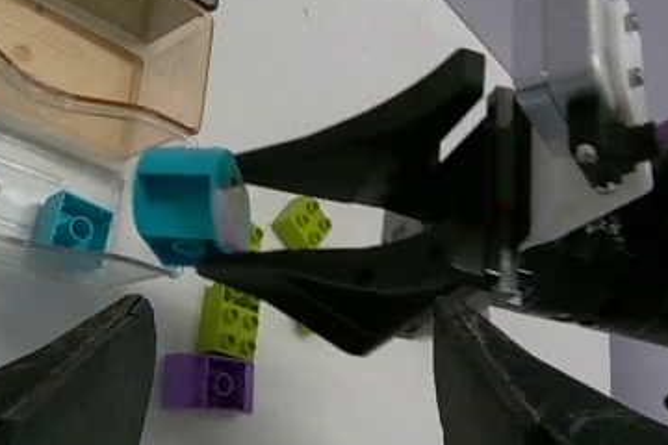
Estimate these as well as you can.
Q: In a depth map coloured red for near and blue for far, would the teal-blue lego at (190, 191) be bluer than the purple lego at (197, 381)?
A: no
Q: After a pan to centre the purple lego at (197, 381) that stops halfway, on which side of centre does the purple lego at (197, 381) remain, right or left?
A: left
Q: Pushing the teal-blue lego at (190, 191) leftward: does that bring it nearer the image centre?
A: no
